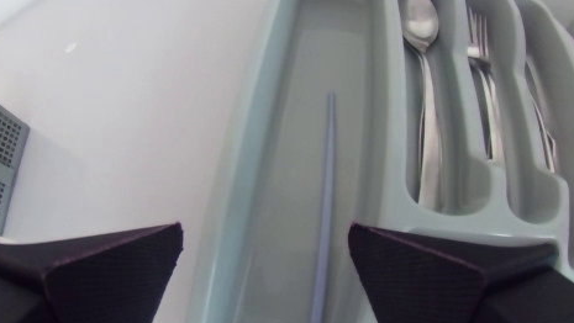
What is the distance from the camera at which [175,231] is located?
9.2cm

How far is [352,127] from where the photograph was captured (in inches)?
7.53

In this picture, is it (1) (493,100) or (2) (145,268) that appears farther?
(1) (493,100)

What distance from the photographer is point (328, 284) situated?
0.505ft

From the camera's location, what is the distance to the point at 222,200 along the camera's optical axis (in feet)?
0.444

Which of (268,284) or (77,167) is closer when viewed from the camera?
(268,284)

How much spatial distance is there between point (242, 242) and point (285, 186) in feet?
0.148

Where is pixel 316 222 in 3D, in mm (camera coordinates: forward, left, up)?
(170, -18, -38)

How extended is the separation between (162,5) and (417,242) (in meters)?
0.351

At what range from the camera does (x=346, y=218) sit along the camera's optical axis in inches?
6.64

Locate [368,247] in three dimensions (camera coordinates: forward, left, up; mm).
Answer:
(90, -28, -29)

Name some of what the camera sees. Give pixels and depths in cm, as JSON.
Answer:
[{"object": "grey drawer tray", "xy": [287, 136], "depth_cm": 19.3}]

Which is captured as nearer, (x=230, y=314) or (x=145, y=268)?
(x=145, y=268)

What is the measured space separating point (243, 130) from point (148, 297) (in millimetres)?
96

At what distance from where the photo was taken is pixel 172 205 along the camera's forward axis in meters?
0.183

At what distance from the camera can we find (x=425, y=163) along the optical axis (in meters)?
0.173

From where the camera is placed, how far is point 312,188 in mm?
178

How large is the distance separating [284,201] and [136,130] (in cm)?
13.9
